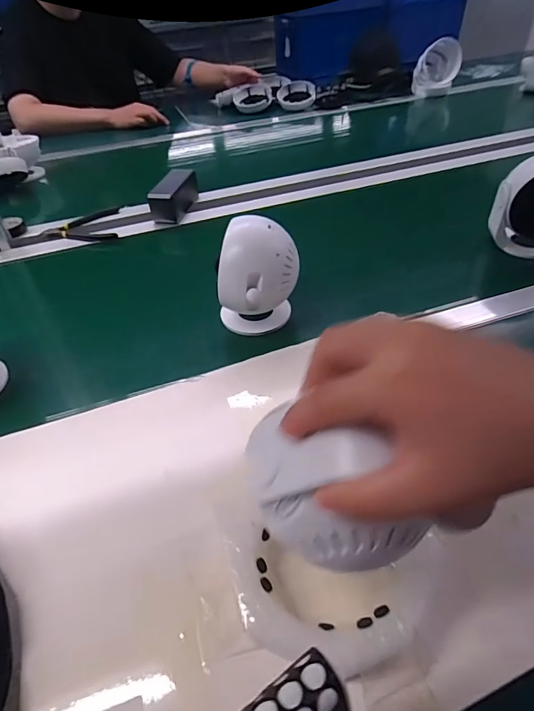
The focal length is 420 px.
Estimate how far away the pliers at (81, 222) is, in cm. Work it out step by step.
Edges: (46, 230), (115, 215)
Real span parallel to the image plane ≈ 13.2 cm
Span in the image = √((115 − 46)² + (230 − 215)²) = 71 px
Distance from the camera = focal length × real span ÷ span in the image = 420 × 13.2 ÷ 71 = 78.1 cm
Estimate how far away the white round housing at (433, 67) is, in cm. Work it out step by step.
Edges: (451, 37), (421, 97)
Real span parallel to the image plane ≈ 21.5 cm
Span in the image = √((451 − 421)² + (97 − 37)²) = 67 px
Distance from the camera = focal length × real span ÷ span in the image = 420 × 21.5 ÷ 67 = 134.8 cm
